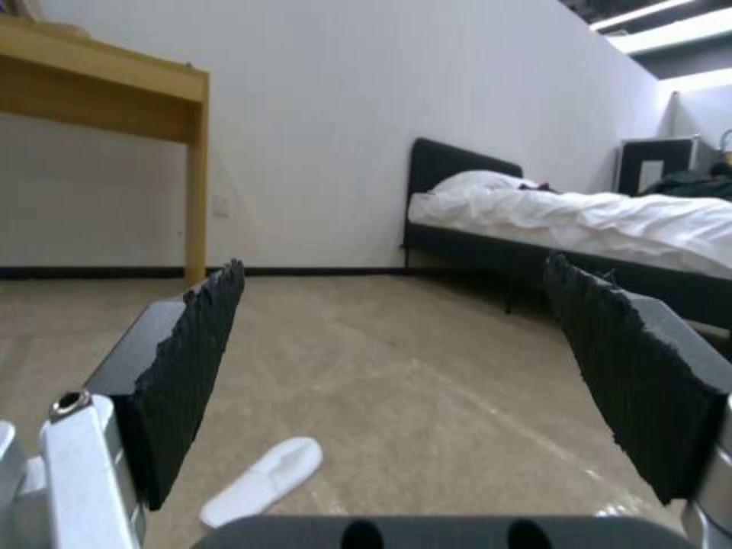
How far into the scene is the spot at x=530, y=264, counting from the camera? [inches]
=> about 82.7 inches
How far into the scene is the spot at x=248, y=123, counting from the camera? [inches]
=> about 87.3 inches
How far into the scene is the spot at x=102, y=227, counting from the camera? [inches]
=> about 73.4 inches
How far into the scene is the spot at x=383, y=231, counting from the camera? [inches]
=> about 112.2 inches
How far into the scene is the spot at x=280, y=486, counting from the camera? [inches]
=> about 27.4 inches
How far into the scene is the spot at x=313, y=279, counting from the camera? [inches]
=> about 97.8 inches
